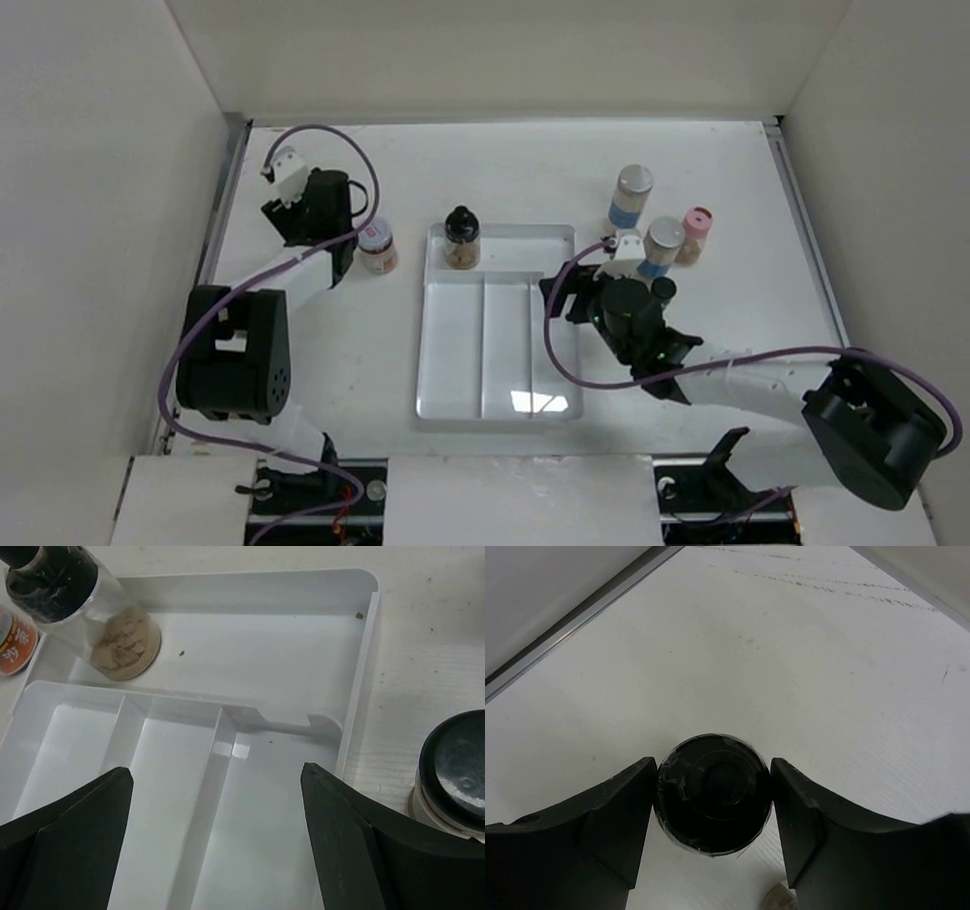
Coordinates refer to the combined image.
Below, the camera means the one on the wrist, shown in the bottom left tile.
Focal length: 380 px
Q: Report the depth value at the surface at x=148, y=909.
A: 24.5 centimetres
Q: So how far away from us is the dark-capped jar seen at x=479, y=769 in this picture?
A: 12.1 centimetres
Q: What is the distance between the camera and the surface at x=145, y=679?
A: 31.5 centimetres
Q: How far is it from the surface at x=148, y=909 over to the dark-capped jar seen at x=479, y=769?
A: 21.4 centimetres
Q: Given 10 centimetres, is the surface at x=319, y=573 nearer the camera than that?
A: No
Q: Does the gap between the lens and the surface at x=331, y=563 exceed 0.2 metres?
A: Yes
